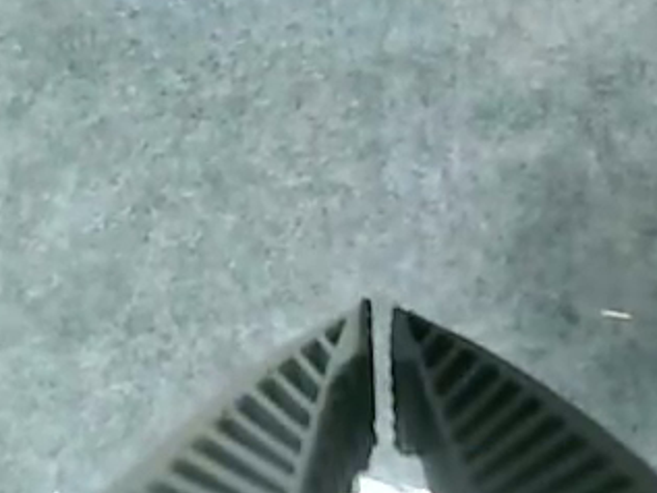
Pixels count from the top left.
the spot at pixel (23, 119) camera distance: 20 cm.
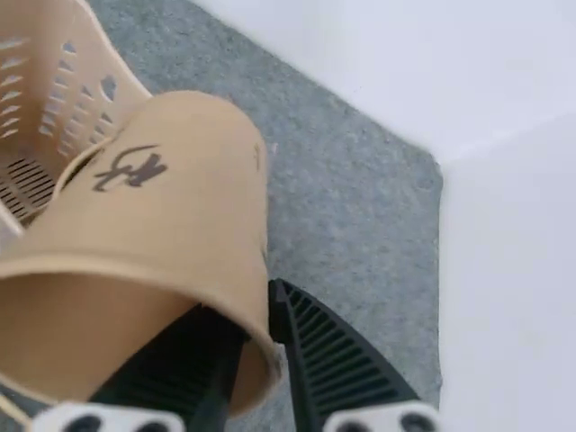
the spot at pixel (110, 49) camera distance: 17 cm.
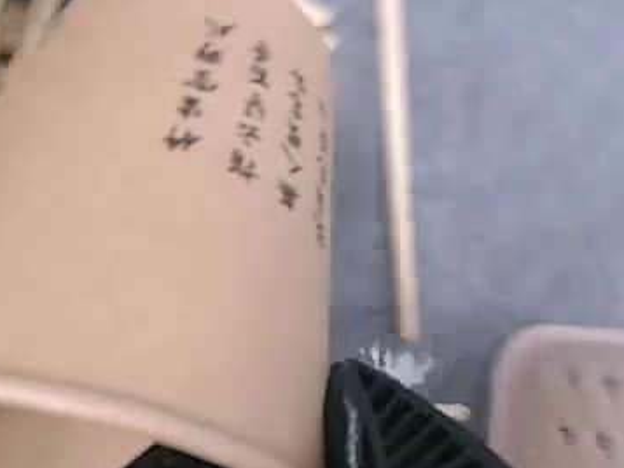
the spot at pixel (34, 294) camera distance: 10 cm.
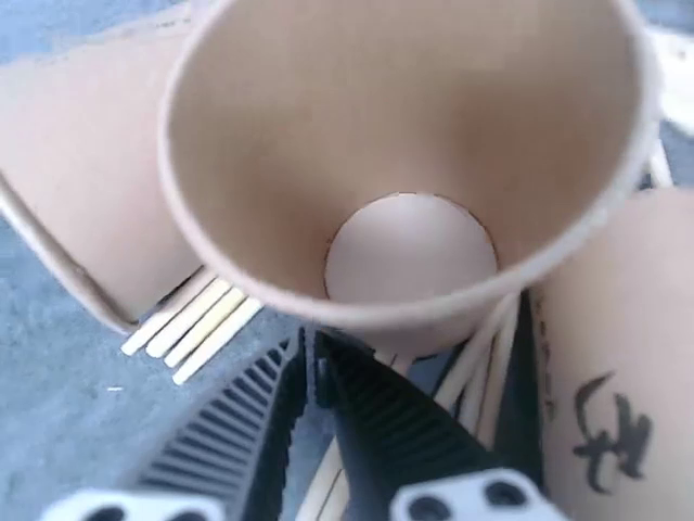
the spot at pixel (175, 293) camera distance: 16 cm.
